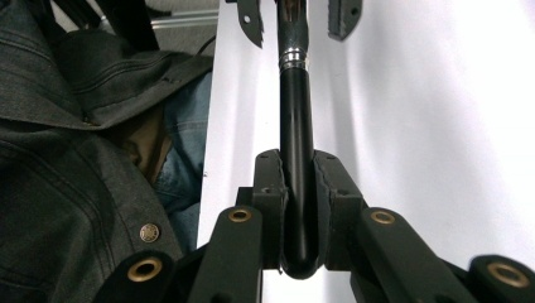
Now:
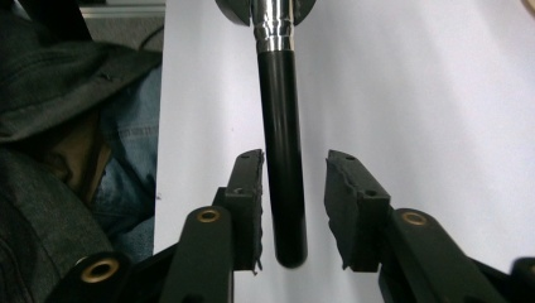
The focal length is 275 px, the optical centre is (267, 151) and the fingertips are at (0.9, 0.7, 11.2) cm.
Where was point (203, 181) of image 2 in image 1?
[241, 164]
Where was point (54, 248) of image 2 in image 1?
[127, 214]
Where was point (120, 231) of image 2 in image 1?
[176, 210]
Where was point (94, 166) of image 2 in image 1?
[158, 153]
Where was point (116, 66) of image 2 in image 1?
[177, 71]
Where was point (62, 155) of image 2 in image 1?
[135, 143]
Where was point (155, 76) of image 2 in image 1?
[209, 79]
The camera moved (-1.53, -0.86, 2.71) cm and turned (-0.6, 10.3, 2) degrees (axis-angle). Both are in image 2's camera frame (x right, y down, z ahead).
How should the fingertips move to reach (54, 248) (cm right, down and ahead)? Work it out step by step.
Same point in image 1: (127, 214)
Lens distortion: small
With the camera's turn undone = (127, 214) rotated by (0.6, -10.3, -2) degrees = (61, 225)
Disparity in y = 225 - 248 = -23 px
Pixels from centre = 225 - 151 = 74 px
Depth = (focal length * move down - pixels from centre * move ahead) / disparity = (275 * (-0.86) - 74 * 2.71) / (-23) = (-236.5 - 200.54) / (-23) = -437.04 / (-23) = 19.0 cm
Right of the camera = (x - centre x) * depth / focal length = (54 - 267) * 19.0 / 275 = -14.7 cm
Down from the camera = (y - centre y) * depth / focal length = (248 - 151) * 19.0 / 275 = 6.7 cm
From the fingertips = (right, down, depth) - fingertips = (-14.7, 6.7, 19.0) - (0.9, 0.7, 11.2) = (-15.6, 6.0, 7.8) cm
Between the fingers? no
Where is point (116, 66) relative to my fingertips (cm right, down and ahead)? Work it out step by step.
Same point in image 1: (177, 71)
Lens distortion: small
With the camera's turn undone = (177, 71) rotated by (0.6, -10.3, -2) degrees = (115, 66)
Disparity in x = 115 - 116 = -1 px, too small to triangulate
Estimated depth ≈ 27.4 cm
Right of the camera = (x - centre x) * depth / focal length = (116 - 267) * 27.4 / 275 = -15.0 cm
Down from the camera = (y - centre y) * depth / focal length = (66 - 151) * 27.4 / 275 = -8.5 cm
From the fingertips = (right, down, depth) - fingertips = (-15.0, -8.5, 27.4) - (0.9, 0.7, 11.2) = (-15.9, -9.2, 16.2) cm
Between the fingers? no
